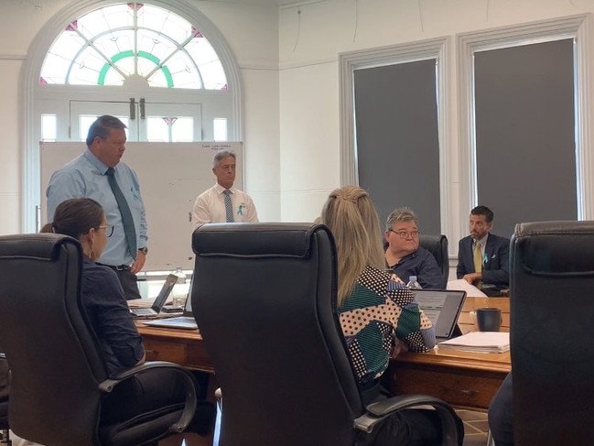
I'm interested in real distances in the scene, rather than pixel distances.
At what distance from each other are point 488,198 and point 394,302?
175 inches

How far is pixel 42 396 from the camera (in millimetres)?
2131

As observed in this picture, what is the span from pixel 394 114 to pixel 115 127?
11.3 feet

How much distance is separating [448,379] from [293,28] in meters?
5.44

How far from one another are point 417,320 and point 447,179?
4413mm

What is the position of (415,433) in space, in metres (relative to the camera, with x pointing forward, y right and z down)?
(1.85, 0.30, 0.54)

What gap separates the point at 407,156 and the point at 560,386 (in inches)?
206

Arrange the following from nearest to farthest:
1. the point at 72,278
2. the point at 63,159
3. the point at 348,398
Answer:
the point at 348,398 → the point at 72,278 → the point at 63,159

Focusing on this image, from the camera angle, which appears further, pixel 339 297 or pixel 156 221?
pixel 156 221

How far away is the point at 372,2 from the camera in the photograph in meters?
6.52

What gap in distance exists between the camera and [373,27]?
6.51m

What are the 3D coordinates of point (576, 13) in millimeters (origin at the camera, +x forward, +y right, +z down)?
(5639, 2185, -1641)

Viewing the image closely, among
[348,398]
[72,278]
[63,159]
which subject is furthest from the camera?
[63,159]

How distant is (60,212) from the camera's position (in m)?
2.37

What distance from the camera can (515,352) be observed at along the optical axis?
4.57 feet

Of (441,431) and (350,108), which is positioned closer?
(441,431)

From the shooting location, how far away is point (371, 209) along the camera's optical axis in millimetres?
2004

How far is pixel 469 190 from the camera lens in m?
6.14

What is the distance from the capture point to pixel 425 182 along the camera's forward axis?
6.40 metres

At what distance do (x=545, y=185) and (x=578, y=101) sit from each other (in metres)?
0.71

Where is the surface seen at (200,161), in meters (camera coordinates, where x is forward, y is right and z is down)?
(6.43, -0.86, -0.55)

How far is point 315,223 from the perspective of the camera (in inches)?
65.8
